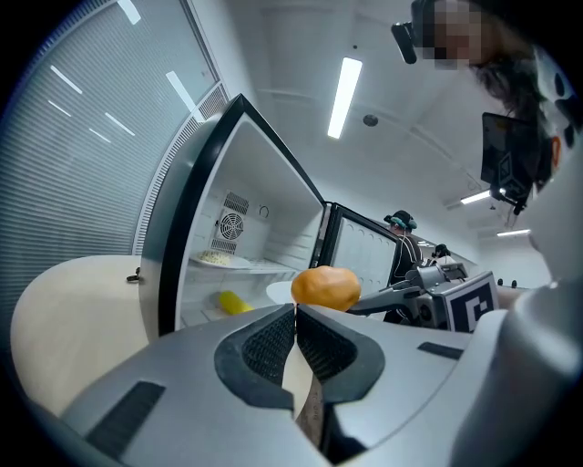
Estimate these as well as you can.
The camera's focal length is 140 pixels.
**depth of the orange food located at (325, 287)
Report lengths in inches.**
The camera is 6.0 inches from the orange food located at (325, 287).

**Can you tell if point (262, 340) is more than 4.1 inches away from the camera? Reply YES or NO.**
NO

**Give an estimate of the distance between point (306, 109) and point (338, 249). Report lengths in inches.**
Roughly 110.9 inches.

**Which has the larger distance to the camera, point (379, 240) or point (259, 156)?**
point (379, 240)

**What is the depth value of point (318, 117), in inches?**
It's 82.9 inches away.

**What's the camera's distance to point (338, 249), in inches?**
Point (338, 249) sits about 17.5 inches away.

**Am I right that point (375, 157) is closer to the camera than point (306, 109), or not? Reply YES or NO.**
NO

